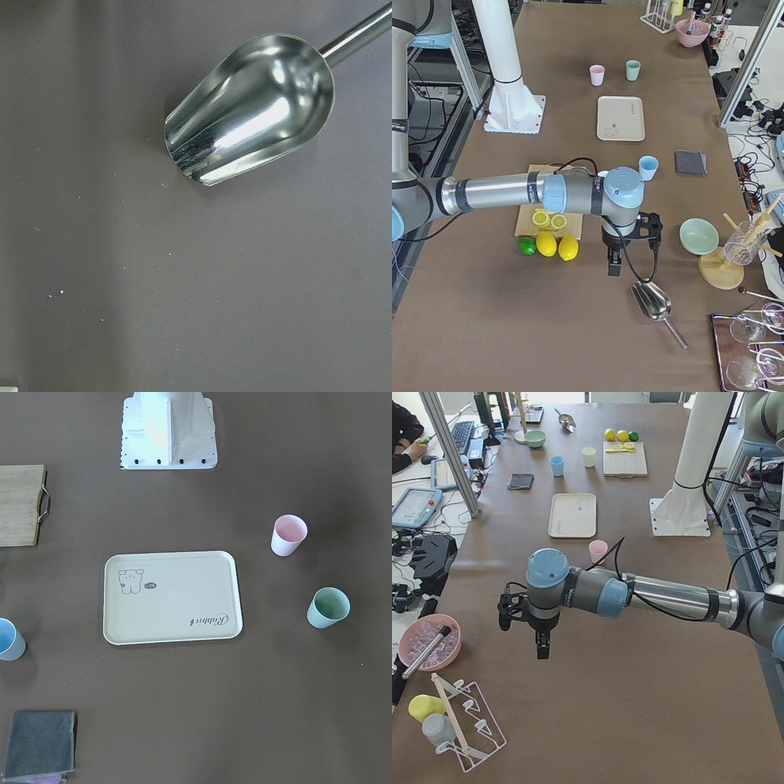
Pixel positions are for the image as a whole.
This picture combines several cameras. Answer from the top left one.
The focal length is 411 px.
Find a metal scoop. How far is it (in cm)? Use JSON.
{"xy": [254, 112], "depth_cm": 35.0}
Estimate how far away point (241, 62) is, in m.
0.340
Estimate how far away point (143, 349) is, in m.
0.372
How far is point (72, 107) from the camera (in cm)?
36.8
